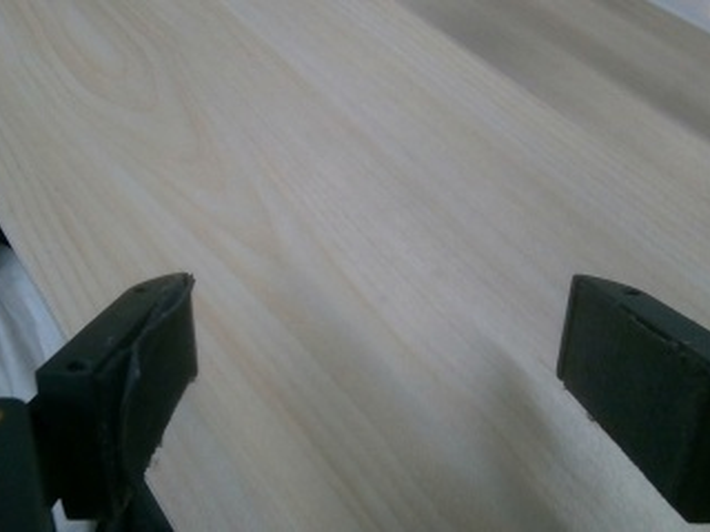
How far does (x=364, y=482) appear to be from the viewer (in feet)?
0.38

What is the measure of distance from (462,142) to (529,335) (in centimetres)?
6.2

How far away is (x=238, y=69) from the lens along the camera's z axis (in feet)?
0.56

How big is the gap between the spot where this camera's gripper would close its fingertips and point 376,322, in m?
0.02

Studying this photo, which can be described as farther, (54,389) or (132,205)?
(132,205)

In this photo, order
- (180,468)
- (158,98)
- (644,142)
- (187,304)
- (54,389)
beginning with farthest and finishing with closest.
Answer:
1. (158,98)
2. (644,142)
3. (180,468)
4. (187,304)
5. (54,389)

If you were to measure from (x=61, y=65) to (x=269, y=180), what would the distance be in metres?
0.10

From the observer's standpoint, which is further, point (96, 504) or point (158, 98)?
point (158, 98)

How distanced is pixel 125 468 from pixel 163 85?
14.5 cm

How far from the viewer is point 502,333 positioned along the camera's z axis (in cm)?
12.8

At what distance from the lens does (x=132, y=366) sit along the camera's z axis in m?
0.07

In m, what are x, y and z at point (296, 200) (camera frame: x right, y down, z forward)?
(-0.018, -0.020, 0.147)

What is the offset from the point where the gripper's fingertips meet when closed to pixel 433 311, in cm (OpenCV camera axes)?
(1.8, 0.6, 1.8)

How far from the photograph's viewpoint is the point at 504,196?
14.3 cm

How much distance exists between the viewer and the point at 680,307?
12.8 cm

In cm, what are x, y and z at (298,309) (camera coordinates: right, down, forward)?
(-1.6, 1.2, 13.4)

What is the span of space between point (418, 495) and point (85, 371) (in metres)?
0.08

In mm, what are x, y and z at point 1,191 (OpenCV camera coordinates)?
(-120, -25, 157)

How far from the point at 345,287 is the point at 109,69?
12.5cm

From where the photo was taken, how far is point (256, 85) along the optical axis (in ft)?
0.55

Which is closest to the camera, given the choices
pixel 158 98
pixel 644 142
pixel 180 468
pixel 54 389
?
pixel 54 389

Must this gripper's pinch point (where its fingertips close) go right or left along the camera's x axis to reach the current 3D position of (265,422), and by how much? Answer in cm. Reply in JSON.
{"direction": "left", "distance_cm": 2.6}

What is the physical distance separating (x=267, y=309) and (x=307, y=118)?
0.217ft

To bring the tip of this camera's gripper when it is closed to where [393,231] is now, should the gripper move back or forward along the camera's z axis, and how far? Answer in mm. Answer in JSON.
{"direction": "forward", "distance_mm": 28}

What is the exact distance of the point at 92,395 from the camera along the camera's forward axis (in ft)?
0.20

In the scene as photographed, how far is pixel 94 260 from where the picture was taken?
14.4cm

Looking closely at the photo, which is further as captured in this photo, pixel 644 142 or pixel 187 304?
pixel 644 142
